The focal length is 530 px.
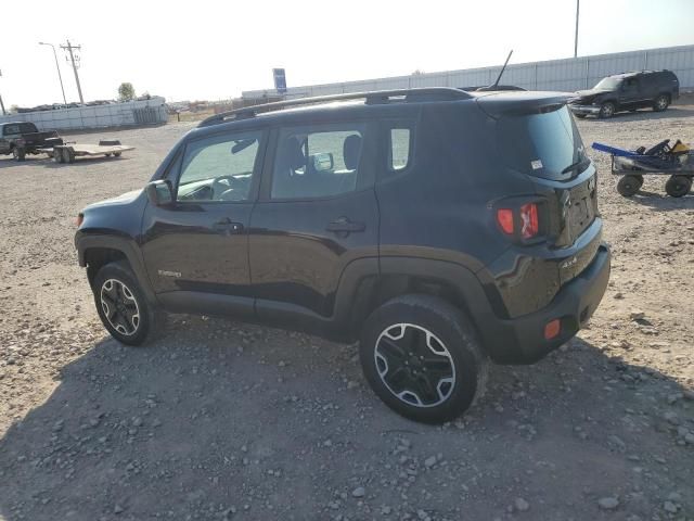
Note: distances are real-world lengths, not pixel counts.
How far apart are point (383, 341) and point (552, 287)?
3.41 ft

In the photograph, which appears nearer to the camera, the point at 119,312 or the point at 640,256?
the point at 119,312

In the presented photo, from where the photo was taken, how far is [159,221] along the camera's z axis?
4211 mm

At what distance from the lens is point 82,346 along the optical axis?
488cm

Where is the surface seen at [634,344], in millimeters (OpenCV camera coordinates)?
(2178, 636, 4027)

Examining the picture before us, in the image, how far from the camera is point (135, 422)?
3.63 m

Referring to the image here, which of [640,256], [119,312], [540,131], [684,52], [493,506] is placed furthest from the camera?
[684,52]

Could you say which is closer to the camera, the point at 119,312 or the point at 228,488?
the point at 228,488

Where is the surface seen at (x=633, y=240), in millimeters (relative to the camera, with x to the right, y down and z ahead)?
(3477, -243, 6453)

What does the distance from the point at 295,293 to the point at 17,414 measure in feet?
7.33

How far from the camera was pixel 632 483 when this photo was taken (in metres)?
2.70

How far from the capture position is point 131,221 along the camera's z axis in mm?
4402

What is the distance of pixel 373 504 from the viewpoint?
9.07 feet

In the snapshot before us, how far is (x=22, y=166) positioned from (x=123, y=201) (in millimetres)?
21553

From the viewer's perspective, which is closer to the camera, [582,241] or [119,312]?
[582,241]

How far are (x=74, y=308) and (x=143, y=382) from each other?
85.0 inches

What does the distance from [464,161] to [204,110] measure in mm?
72312

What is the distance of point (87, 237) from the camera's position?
15.2ft

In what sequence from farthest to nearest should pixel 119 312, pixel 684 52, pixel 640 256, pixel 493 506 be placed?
pixel 684 52, pixel 640 256, pixel 119 312, pixel 493 506

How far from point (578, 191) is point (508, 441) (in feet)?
5.11

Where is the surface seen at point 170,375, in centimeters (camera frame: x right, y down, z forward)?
(-140, 91, 422)

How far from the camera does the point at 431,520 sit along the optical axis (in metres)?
2.62

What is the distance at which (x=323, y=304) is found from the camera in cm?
350
